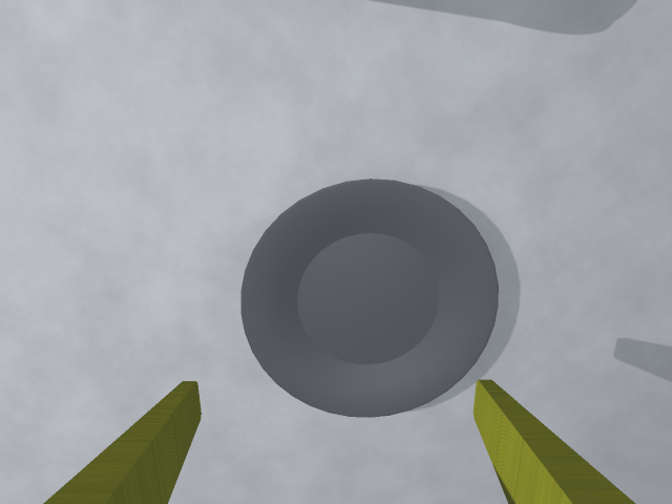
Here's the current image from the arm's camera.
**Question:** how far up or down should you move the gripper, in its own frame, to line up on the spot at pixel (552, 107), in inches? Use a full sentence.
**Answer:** Looking through the wrist camera, the vertical separation between the gripper's forward line and the spot at pixel (552, 107) is 4.7 in up.

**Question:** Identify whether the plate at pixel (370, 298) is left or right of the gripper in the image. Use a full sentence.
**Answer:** To line up with the plate, the gripper must shift right.

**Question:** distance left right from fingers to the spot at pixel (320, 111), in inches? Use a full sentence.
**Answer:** Measured sideways from the fingers, the position of the spot at pixel (320, 111) is 0.5 in left.

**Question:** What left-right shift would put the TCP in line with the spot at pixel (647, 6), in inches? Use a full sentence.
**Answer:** Measured left/right from the fingertips, the spot at pixel (647, 6) sits 9.4 in right.

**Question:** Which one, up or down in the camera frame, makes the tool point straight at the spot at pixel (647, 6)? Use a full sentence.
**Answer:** To be aimed dead at the spot at pixel (647, 6), I should move in my camera view up.

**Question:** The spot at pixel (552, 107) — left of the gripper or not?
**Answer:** No.

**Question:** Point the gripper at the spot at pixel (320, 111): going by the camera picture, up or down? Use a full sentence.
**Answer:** Seen from the hand camera, aiming at the spot at pixel (320, 111) calls for a shift up.

